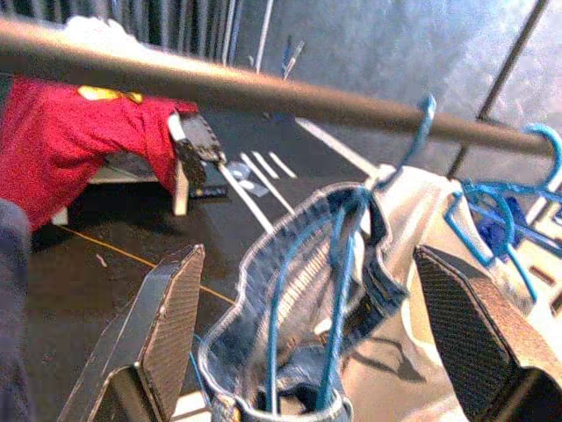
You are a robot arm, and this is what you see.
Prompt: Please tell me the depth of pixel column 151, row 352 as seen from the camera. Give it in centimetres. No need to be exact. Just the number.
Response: 7

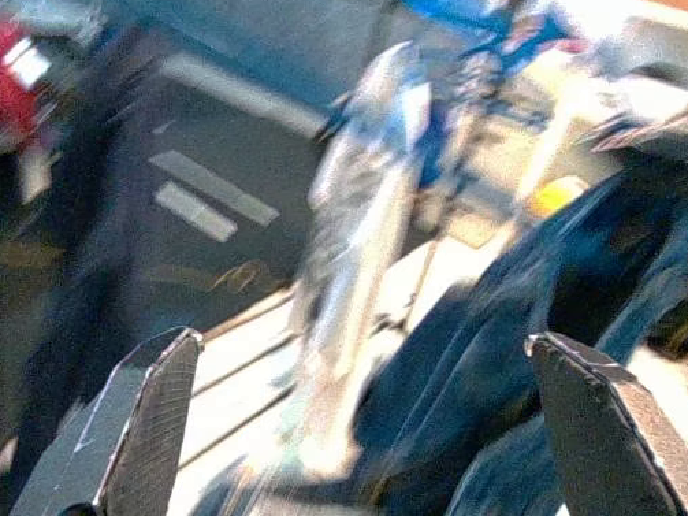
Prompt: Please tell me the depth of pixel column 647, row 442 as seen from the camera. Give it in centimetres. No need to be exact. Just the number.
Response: 7

